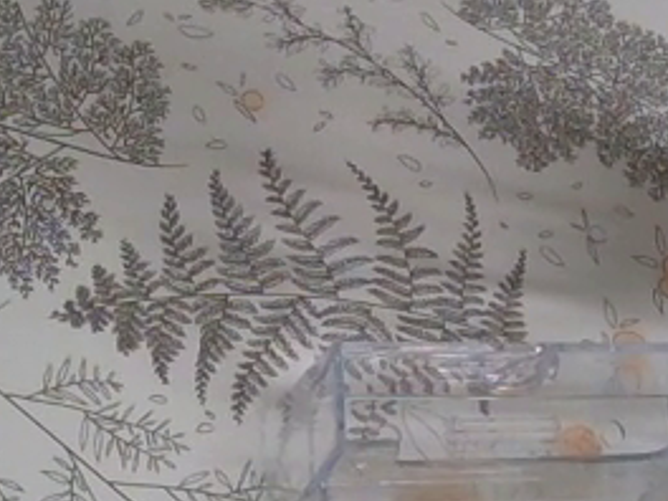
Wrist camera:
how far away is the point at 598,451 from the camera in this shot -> Approx. 33 cm
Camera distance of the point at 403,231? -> Approx. 34 cm
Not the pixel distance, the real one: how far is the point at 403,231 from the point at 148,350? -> Approx. 10 cm
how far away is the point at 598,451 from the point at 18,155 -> Approx. 21 cm
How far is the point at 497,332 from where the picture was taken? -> Approx. 33 cm
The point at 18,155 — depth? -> Approx. 32 cm
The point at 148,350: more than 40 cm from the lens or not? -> No
